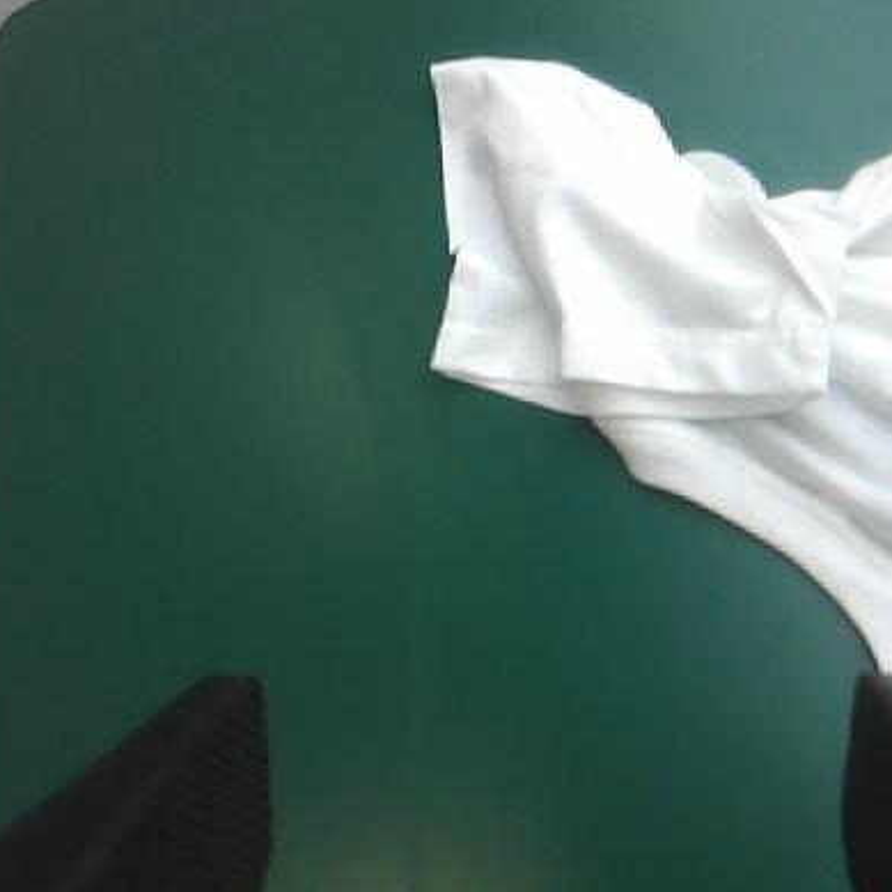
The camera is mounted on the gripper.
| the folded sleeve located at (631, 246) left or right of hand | Right |
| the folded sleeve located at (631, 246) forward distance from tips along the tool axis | 34.6 centimeters |
